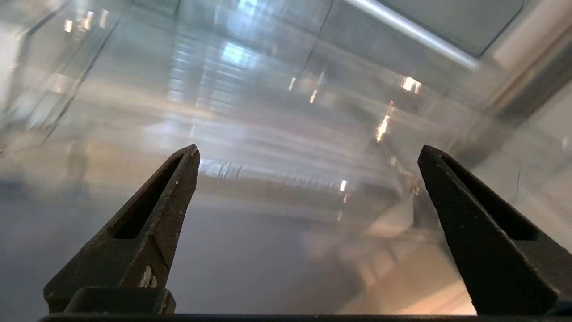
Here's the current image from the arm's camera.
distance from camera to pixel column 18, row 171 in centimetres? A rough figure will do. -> ~23 cm
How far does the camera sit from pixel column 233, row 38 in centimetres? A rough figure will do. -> ~28 cm
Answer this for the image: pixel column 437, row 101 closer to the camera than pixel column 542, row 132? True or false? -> false
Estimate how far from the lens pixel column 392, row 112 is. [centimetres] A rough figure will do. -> ~38 cm
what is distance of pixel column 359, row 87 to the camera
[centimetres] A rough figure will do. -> ~35 cm
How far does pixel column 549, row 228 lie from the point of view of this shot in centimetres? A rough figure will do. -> ~28 cm
